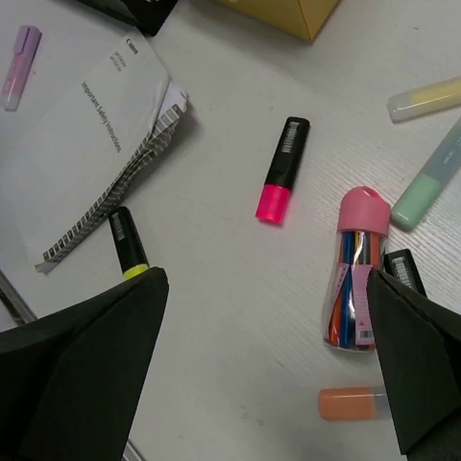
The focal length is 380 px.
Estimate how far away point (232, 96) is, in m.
0.404
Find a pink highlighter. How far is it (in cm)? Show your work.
Pixel: (29, 36)
Endpoints: (5, 108), (32, 25)
Size in pixels = √((32 - 5)² + (108 - 25)²) = 87 px
Physical size ≈ 11.8 cm
Distance from the camera = focal length · physical size / size in pixels = 380 · 11.8 / 87 = 51.5 cm
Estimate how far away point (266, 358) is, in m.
0.340
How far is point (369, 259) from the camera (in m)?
0.294
